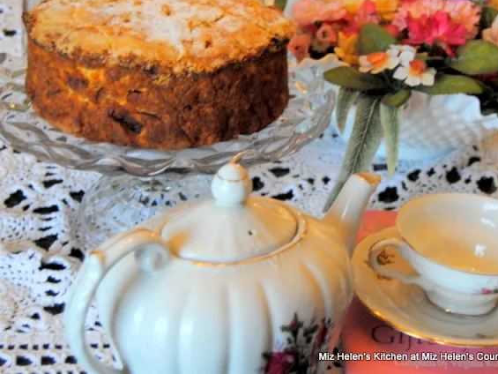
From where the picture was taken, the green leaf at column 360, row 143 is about 77 cm away.
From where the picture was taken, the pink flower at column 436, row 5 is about 81 cm away.
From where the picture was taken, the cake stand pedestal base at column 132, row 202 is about 80 cm away.
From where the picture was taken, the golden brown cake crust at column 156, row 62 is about 66 cm away.
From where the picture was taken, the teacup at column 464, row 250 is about 68 cm away.
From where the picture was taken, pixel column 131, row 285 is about 54 cm away.
